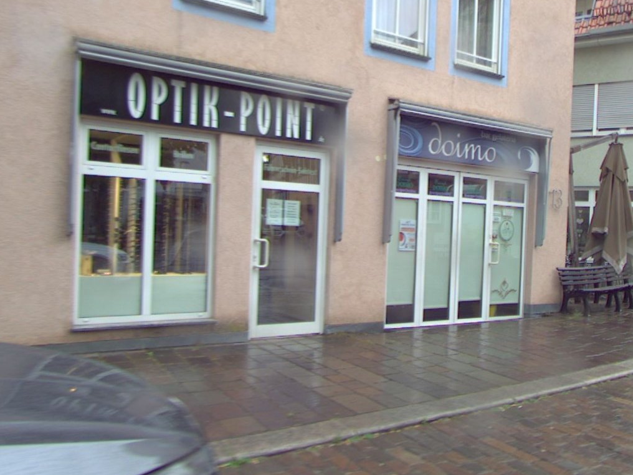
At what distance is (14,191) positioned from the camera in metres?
5.98

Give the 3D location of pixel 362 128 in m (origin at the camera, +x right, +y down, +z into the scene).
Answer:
(0.62, -1.36, 7.97)

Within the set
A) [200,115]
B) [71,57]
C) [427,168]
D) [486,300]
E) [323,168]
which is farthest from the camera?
[486,300]

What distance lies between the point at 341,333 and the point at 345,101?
9.35 feet

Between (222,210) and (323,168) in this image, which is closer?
(222,210)

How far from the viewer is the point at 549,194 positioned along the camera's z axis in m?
9.95

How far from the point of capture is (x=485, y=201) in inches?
368

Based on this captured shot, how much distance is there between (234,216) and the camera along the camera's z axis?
7065 millimetres

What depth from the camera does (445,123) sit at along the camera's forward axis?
8653 mm

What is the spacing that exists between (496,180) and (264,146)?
555 cm

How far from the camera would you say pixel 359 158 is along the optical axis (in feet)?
26.1

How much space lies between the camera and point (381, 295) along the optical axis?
839cm

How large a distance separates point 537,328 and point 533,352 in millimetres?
395

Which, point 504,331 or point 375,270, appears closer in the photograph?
point 375,270

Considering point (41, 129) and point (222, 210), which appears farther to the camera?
point (222, 210)

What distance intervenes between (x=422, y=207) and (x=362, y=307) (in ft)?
5.60

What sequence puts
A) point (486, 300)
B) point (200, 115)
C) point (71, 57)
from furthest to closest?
point (486, 300)
point (200, 115)
point (71, 57)

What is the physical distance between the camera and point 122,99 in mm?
6390

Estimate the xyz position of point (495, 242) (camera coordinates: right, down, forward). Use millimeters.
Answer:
(2846, 73, 9537)

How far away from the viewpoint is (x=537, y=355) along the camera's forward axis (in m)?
9.82

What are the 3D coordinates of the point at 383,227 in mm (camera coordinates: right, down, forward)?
(907, -133, 8167)

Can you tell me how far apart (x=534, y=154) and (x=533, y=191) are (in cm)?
57

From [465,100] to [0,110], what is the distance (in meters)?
5.96
